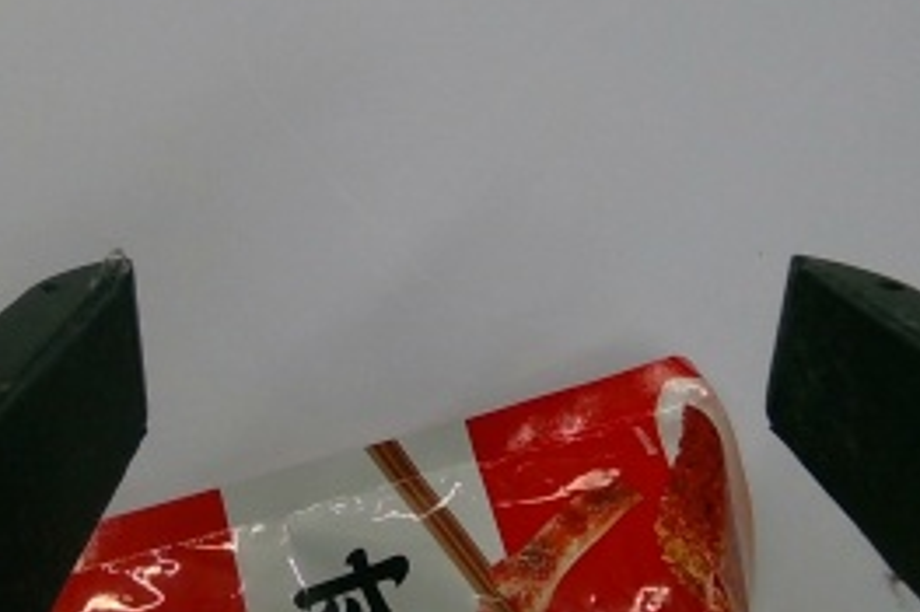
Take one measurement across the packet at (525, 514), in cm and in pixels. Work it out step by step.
Real span ≈ 13.4 cm
Edges: (134, 514), (746, 514)
Span in pixels = 746 - 134 = 612 px
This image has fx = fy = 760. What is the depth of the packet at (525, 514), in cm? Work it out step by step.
Distance = focal length · real span / span in pixels = 760 · 13.4 / 612 = 16.6 cm
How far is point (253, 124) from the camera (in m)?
0.238
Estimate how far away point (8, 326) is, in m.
0.079
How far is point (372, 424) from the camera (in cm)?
18.9
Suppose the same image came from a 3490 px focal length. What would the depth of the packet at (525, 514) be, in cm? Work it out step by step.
Distance = focal length · real span / span in pixels = 3490 · 13.4 / 612 = 76.4 cm
